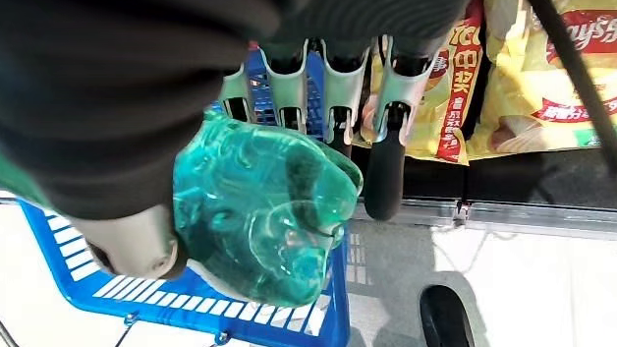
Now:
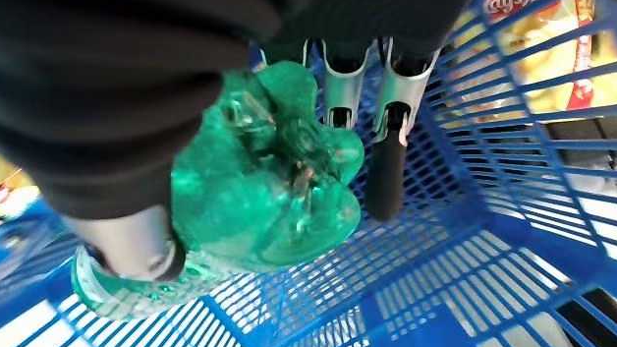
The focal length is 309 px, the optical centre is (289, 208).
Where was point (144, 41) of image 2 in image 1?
on the gripper
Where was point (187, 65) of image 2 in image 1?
on the gripper
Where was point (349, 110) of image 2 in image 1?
on the gripper
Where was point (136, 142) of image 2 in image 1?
on the gripper
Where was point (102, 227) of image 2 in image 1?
on the gripper
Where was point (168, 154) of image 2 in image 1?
on the gripper
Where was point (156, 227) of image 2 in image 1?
on the gripper
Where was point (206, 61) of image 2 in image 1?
on the gripper
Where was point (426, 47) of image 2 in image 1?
on the gripper
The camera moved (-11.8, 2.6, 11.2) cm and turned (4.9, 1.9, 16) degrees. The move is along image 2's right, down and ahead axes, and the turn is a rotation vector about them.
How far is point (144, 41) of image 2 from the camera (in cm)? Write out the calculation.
In image 1: it moves with the camera, so can't triangulate
Estimated depth ~ 4.4 cm
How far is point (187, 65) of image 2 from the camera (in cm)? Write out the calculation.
In image 1: it moves with the camera, so can't triangulate
Estimated depth ~ 5.0 cm
